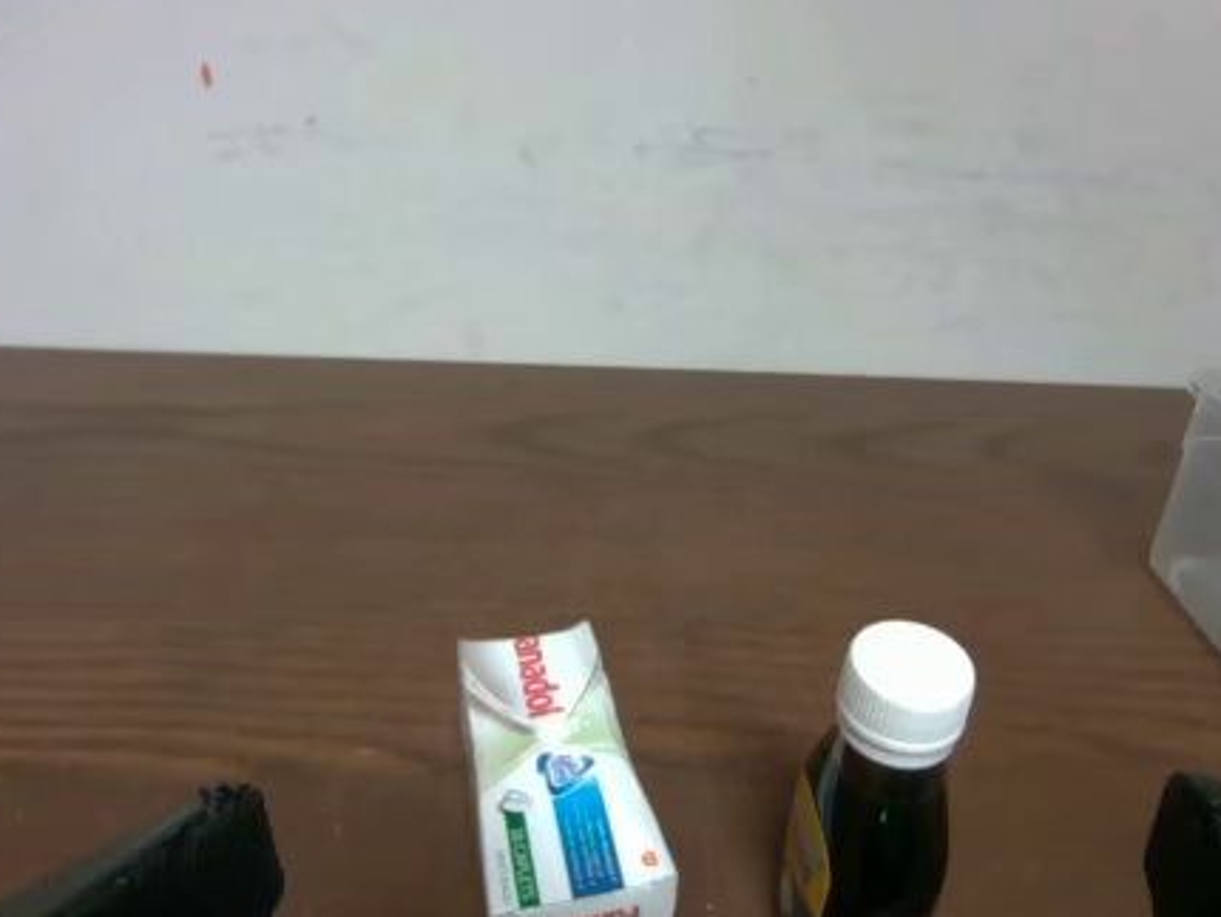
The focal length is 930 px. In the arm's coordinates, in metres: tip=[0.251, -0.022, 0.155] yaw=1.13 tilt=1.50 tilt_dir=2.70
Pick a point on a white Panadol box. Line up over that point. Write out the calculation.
White Panadol box: pixel (580, 875)
Going straight down, the gripper lands: below the picture
Offset right in the picture ≈ -0.016 m
Offset up in the picture ≈ 0.097 m
Picture right, in the arm's axes = (cos(yaw), sin(yaw)) = (cos(1.13), sin(1.13)) = (0.427, 0.904)
Picture up, in the arm's axes = (-sin(yaw), cos(yaw)) = (-0.904, 0.427)
Move = offset right × picture right + offset up × picture up = -0.016 × (0.427, 0.904) + 0.097 × (-0.904, 0.427) = (-0.095, 0.027) m
New position = tip + move = (0.251, -0.022) + (-0.095, 0.027) = (0.156, 0.005) m
Distance to move = √((-0.095)² + 0.027²) = 0.099 m
Lined up already (within 0.02 m)? 0.099 ≥ 0.02, so no
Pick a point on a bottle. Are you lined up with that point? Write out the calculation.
Bottle: pixel (864, 861)
Going straight down, the gripper lands: below the picture
Offset right in the picture ≈ 0.052 m
Offset up in the picture ≈ 0.081 m
Picture right, in the arm's axes = (cos(yaw), sin(yaw)) = (cos(1.13), sin(1.13)) = (0.427, 0.904)
Picture up, in the arm's axes = (-sin(yaw), cos(yaw)) = (-0.904, 0.427)
Move = offset right × picture right + offset up × picture up = 0.052 × (0.427, 0.904) + 0.081 × (-0.904, 0.427) = (-0.051, 0.082) m
New position = tip + move = (0.251, -0.022) + (-0.051, 0.082) = (0.200, 0.060) m
Distance to move = √((-0.051)² + 0.082²) = 0.097 m
Lined up (within 0.02 m)? 0.097 ≥ 0.02, so no
